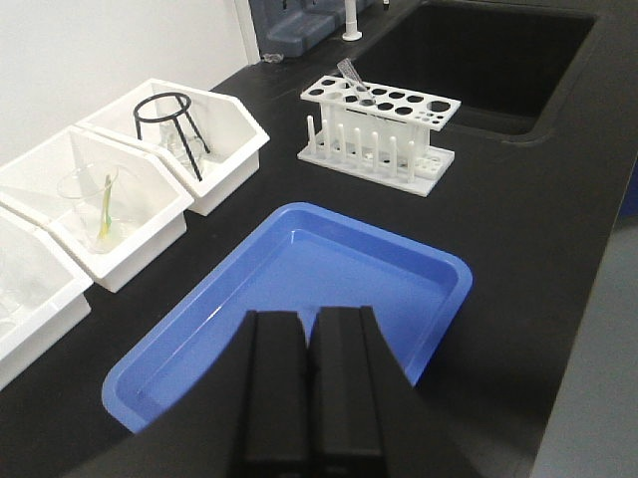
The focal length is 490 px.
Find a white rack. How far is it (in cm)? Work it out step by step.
Pixel: (375, 141)
Edge pixels: (366, 178), (386, 85)
Apparent span = sqrt((386 - 366)**2 + (178 - 85)**2) = 95 px
Actual span ~ 13.8 cm
Distance = focal length * actual span / apparent span = 490 * 13.8 / 95 = 71.2 cm
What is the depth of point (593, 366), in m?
1.21
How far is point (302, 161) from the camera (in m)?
0.77
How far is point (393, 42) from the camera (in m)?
1.12
